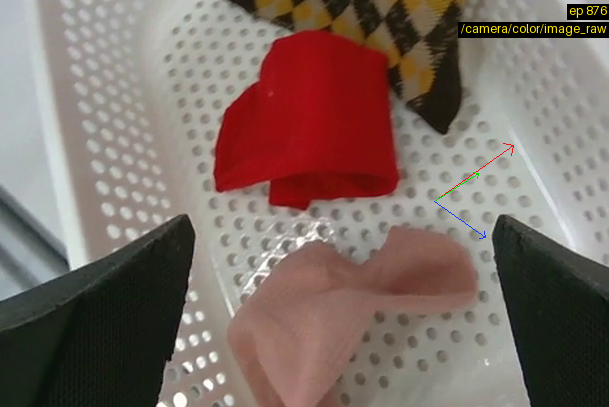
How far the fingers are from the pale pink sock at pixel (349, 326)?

9.9 cm

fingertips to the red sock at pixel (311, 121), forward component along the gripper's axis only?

9.2 cm

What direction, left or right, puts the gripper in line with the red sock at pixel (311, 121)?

left

